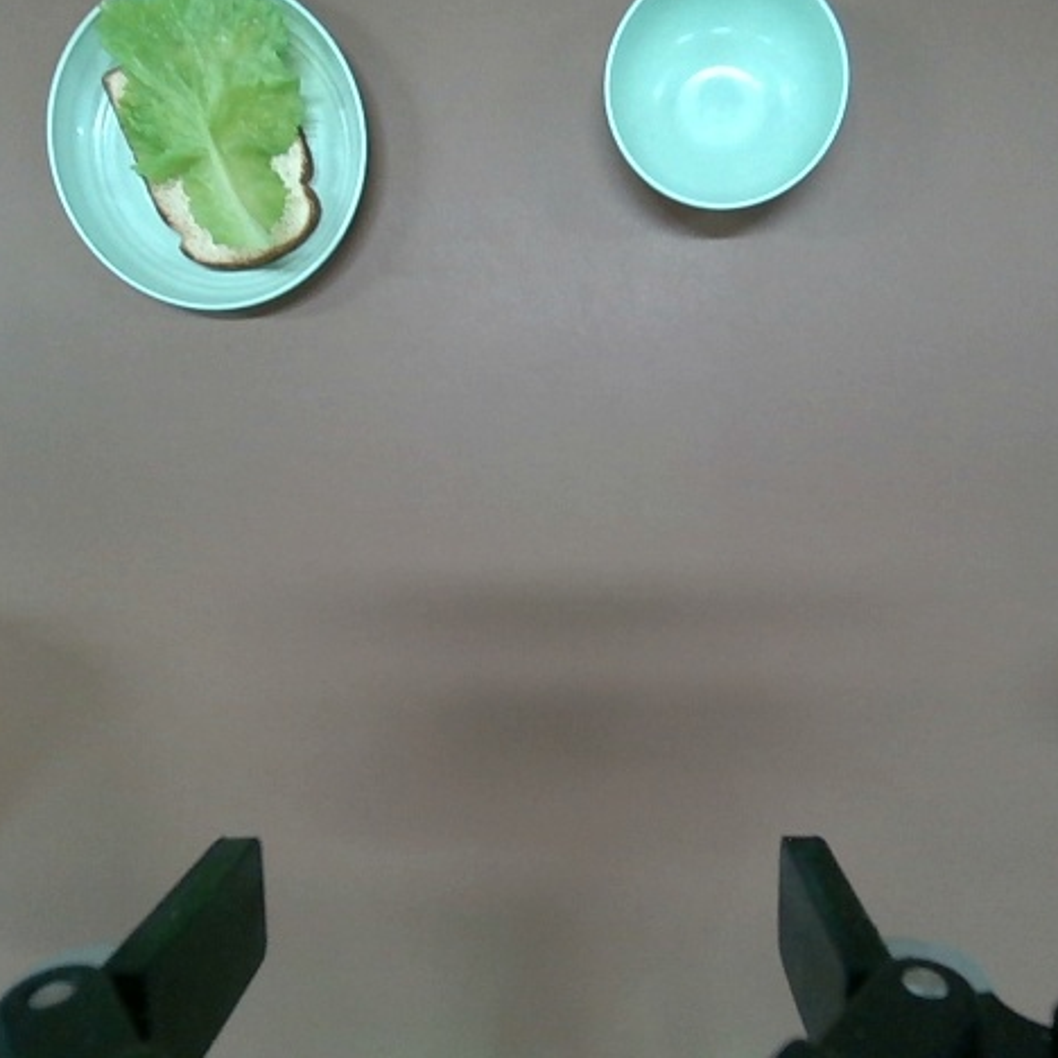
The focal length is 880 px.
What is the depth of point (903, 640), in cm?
58.3
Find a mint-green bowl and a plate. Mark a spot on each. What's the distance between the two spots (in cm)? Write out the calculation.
Mint-green bowl: pixel (724, 87), depth ≈ 52.7 cm
Plate: pixel (89, 172), depth ≈ 55.1 cm
Offset in the image plane ≈ 40.1 cm
Depth offset = 55.1 − 52.7 = 2.4 cm
Straight-line distance = √(offset in the image plane² + depth offset²) = √(40.1² + 2.4²) = 40.2 cm
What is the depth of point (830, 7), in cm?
52.6
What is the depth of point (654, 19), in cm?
50.0
